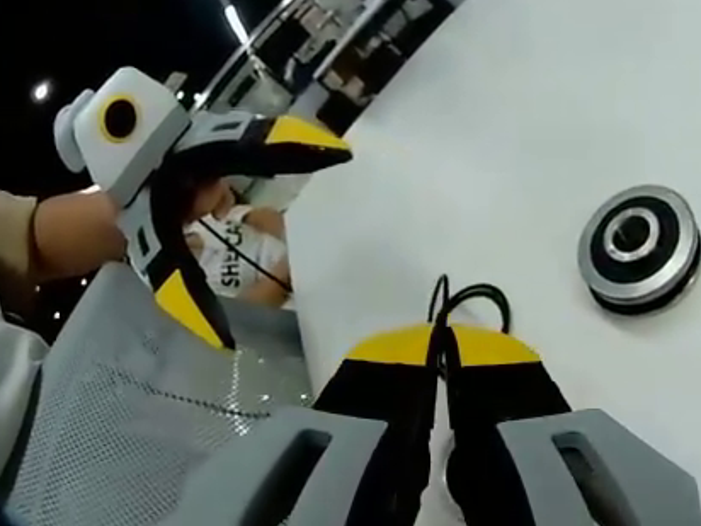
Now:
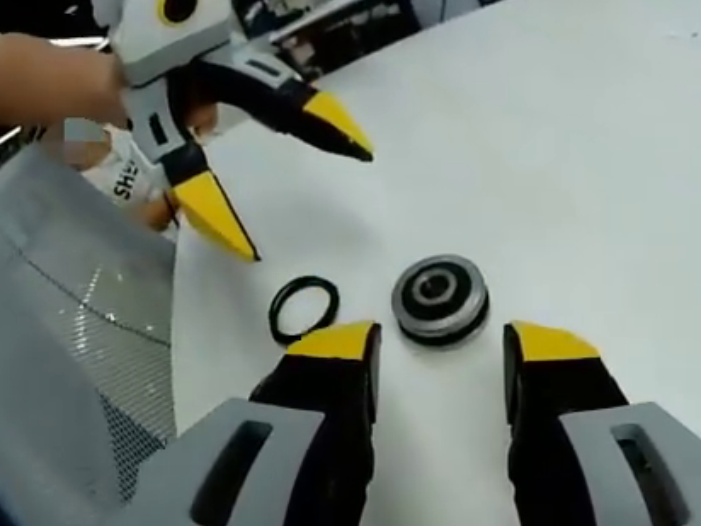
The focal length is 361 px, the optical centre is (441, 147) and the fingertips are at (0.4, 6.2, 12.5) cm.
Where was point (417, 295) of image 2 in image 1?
[611, 249]
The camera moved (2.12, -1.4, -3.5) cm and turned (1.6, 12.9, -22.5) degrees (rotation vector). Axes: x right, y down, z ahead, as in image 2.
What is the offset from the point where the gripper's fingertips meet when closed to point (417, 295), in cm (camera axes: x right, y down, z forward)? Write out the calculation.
In image 1: (611, 249)
Lens distortion: too large to triangulate
Estimated depth ≈ 14.5 cm
Right of the camera ≈ -1.0 cm
Down from the camera ≈ 6.3 cm
From the fingertips = (right, down, depth) - fingertips = (-1.0, 6.3, 14.5) - (0.4, 6.2, 12.5) = (-1.4, 0.1, 2.0) cm
Between the fingers? no
